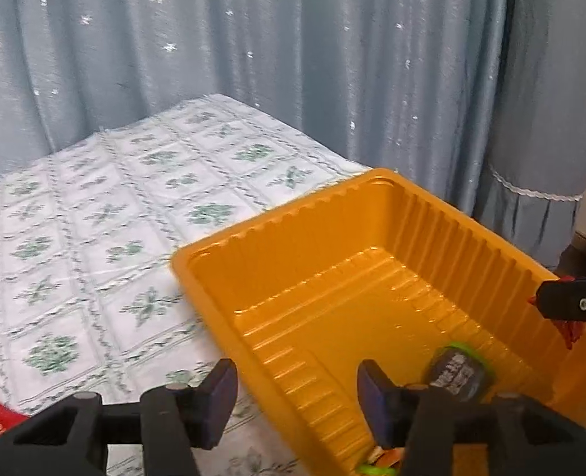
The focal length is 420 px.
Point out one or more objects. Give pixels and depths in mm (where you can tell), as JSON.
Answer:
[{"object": "red packet", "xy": [570, 330]}, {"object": "orange ribbed tray", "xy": [427, 226], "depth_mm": 346}]

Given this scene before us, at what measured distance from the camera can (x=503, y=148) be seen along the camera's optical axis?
1.207 meters

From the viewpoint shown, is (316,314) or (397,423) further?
(316,314)

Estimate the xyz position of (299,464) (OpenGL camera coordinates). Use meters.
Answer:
(0.004, -0.142, -0.237)

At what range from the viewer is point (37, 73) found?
578 mm

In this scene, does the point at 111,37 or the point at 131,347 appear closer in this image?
the point at 131,347

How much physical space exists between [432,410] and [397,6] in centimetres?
117.6

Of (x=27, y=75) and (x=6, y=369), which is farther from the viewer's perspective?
(x=27, y=75)

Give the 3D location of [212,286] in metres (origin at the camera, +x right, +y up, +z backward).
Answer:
(-0.062, -0.037, -0.318)

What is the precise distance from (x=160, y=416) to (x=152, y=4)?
29.41 inches

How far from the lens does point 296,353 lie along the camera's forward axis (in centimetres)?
30.7

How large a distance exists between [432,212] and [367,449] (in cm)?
19.8

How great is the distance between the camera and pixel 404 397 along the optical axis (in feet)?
0.322

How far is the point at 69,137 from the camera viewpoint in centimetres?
67.2

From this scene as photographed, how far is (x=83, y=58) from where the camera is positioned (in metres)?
0.651

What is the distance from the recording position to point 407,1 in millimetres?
1014

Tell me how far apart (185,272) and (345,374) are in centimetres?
13.6

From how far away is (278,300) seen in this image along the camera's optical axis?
34.8cm
